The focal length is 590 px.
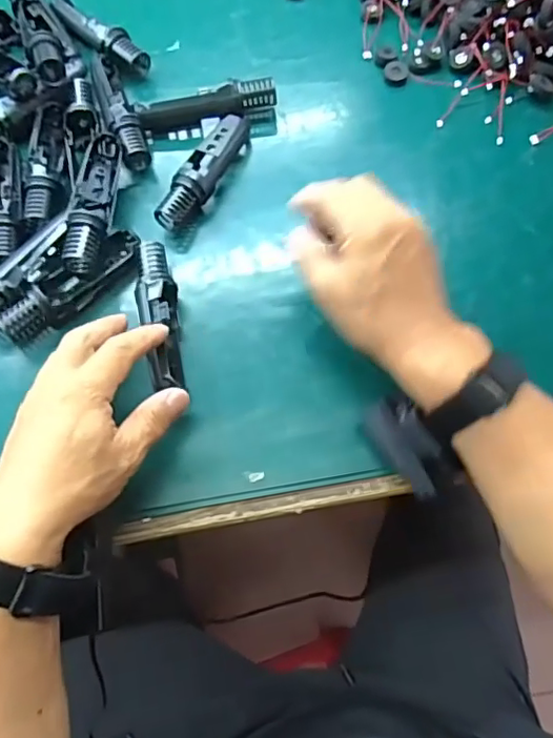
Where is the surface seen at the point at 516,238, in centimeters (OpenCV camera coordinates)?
(19.4, -10.6, 47.7)

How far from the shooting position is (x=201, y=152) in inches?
19.23

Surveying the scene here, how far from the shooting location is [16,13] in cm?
54.3

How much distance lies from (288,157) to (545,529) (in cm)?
35.6

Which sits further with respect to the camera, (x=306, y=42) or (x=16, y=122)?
(x=306, y=42)

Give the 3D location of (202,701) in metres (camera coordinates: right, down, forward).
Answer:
(-0.065, 0.294, 0.521)

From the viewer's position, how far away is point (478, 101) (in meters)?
0.524

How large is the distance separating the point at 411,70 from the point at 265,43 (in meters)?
0.141

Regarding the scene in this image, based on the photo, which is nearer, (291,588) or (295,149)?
(295,149)

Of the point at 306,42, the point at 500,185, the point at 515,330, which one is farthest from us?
the point at 306,42

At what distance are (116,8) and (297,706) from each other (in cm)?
67.9

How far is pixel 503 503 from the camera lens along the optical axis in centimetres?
35.1

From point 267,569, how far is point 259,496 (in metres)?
0.798

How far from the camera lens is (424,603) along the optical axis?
0.542m

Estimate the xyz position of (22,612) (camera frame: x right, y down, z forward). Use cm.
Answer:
(-13.1, 12.5, 30.4)

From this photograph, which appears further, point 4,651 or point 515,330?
point 515,330

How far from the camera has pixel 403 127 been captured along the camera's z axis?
518mm

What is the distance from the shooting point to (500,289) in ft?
1.503

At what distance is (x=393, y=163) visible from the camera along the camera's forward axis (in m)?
0.506

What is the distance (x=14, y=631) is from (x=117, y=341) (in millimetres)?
171

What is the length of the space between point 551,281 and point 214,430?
282 millimetres

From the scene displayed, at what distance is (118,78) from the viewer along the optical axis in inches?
21.21

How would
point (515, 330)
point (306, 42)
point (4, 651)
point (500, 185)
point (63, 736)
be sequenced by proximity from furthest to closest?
point (306, 42), point (500, 185), point (515, 330), point (63, 736), point (4, 651)
